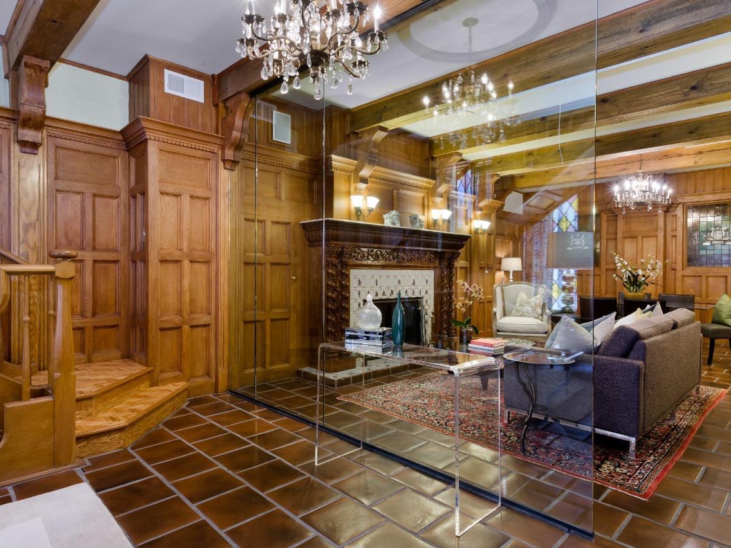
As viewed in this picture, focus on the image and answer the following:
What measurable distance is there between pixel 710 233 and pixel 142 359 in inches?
349

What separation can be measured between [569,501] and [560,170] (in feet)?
5.52

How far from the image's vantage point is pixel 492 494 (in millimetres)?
2397

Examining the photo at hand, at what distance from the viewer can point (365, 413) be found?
3.69 m

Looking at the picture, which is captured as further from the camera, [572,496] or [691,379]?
[691,379]

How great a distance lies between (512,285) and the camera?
2713 millimetres

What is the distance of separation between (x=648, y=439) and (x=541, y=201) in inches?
80.8

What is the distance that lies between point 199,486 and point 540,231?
2.40m

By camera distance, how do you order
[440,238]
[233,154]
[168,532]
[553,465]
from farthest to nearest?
1. [233,154]
2. [440,238]
3. [553,465]
4. [168,532]

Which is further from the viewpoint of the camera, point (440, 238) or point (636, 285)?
point (636, 285)

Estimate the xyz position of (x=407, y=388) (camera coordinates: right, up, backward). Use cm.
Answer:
(41, -109, -421)

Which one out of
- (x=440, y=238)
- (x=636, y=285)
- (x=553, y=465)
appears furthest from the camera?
(x=636, y=285)

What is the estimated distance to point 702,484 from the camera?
2.49 metres

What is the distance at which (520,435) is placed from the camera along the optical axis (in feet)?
9.36

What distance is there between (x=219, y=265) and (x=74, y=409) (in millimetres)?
1792

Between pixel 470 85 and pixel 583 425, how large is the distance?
239 centimetres

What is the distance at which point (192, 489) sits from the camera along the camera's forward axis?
8.13 feet

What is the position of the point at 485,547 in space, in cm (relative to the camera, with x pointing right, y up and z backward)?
(53, -121, -196)

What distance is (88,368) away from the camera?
3851 mm

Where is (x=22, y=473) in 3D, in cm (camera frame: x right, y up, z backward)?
(-202, -117, -266)

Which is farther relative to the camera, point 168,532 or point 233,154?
point 233,154

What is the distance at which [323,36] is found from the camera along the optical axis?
3.08 meters

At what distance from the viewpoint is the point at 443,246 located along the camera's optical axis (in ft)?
11.9
